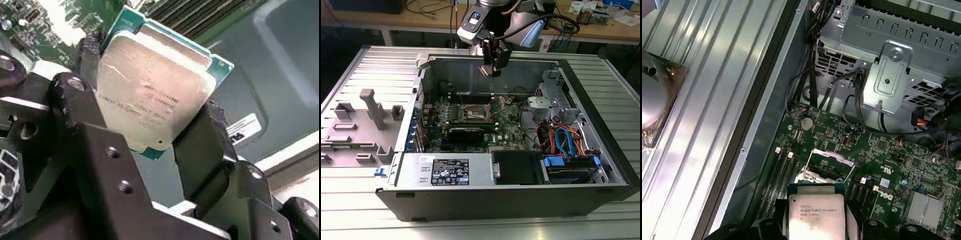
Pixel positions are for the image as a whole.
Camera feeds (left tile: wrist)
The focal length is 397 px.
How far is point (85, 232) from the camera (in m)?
0.075
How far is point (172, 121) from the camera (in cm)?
15.4
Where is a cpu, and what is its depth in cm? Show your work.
Pixel: (151, 98)
Opposite edges: (99, 60), (196, 114)
Span in the image = √((196 - 99)² + (114 - 60)²) = 111 px
True span ≈ 4.3 cm
Distance = focal length · true span / span in the image = 397 · 4.3 / 111 = 15.4 cm
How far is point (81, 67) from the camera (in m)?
0.131
